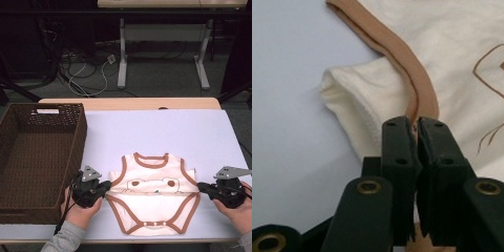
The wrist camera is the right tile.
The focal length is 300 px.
What's the camera depth reading for the surface at (x=295, y=112)? Use centimeters. Leave out the unit.
14.8
Tell me the distance from the camera to the surface at (x=281, y=201). Use centimeters. Leave out the unit.
12.5
Depth estimate for the surface at (x=336, y=194), please. Use centimeters. Leave out the unit.
12.8
From where this photo was taken, how far away is the surface at (x=255, y=239)? Use centimeters. Leave out the unit.
6.1
